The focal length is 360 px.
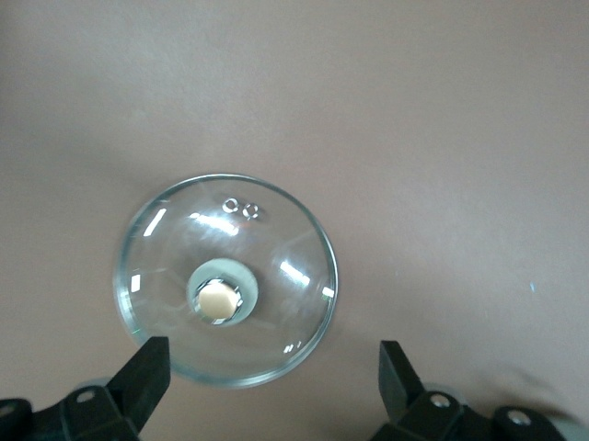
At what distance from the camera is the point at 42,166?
37.0cm

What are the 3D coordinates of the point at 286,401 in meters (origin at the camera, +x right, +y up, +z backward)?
(-0.013, -0.208, -0.417)

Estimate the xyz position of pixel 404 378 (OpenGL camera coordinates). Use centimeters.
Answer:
(3.6, -5.2, -11.9)

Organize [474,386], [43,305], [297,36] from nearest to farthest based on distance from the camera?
[297,36] < [43,305] < [474,386]

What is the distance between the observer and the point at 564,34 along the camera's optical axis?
1.214 feet

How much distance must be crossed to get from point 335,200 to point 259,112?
4.83 inches

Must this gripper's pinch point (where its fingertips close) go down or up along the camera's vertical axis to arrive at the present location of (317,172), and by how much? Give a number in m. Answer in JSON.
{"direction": "up", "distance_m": 0.118}

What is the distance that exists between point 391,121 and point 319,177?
96 mm

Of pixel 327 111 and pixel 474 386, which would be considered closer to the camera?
pixel 327 111

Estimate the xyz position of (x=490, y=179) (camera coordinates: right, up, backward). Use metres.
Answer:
(0.212, 0.049, -0.389)

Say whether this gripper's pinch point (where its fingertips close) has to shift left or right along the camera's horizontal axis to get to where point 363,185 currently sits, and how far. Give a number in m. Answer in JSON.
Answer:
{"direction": "right", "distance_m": 0.081}

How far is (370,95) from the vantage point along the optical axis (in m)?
0.37

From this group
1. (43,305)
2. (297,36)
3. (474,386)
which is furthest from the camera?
(474,386)

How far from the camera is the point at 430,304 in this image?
407 mm

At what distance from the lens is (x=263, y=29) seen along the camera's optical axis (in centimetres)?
35.9

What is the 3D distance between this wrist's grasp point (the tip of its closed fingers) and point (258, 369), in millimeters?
270

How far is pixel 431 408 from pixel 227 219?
0.31m

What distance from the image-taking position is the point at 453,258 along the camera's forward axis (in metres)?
0.40

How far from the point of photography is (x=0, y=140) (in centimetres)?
36.5

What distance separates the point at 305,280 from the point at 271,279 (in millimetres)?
37

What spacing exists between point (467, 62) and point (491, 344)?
0.32 meters

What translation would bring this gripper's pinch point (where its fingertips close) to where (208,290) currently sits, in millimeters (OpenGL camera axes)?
(-74, -1, -174)

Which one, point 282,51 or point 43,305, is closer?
point 282,51

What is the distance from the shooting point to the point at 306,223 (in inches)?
15.28

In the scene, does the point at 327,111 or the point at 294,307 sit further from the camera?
the point at 294,307

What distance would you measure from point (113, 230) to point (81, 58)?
6.97 inches

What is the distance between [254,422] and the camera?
420mm
